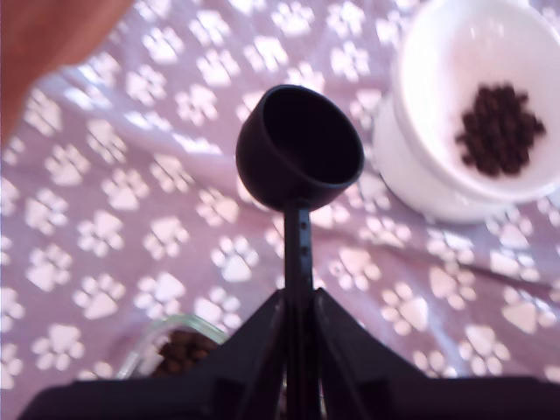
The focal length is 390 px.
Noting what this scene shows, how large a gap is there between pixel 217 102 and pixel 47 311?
0.199 metres

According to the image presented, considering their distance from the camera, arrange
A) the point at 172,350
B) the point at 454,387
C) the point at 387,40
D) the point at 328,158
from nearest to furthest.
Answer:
the point at 454,387, the point at 328,158, the point at 172,350, the point at 387,40

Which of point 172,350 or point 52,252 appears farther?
point 52,252

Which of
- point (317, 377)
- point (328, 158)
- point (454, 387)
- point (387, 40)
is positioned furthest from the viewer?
point (387, 40)

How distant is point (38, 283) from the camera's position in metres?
0.288

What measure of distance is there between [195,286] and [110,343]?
68 millimetres

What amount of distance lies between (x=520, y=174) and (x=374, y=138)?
102 millimetres

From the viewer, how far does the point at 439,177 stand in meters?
0.228

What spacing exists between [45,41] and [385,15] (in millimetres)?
294

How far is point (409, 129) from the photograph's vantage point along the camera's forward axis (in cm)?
22.1

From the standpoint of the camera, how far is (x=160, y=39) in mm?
338

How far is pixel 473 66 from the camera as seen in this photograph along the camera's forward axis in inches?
10.62

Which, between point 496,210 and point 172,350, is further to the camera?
point 496,210

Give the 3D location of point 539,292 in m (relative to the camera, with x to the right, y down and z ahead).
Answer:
(0.172, 0.053, 0.270)

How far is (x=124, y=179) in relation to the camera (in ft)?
1.006

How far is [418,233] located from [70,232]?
0.829ft

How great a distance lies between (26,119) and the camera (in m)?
0.310

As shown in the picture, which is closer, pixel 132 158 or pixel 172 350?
pixel 172 350

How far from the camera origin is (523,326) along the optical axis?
265 mm

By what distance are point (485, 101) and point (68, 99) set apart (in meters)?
0.302

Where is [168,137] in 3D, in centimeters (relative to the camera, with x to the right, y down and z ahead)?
(-8.9, -5.8, 29.9)

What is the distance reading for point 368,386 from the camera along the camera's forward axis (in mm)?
68

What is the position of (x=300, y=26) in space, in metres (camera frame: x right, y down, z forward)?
(0.012, -0.159, 0.336)
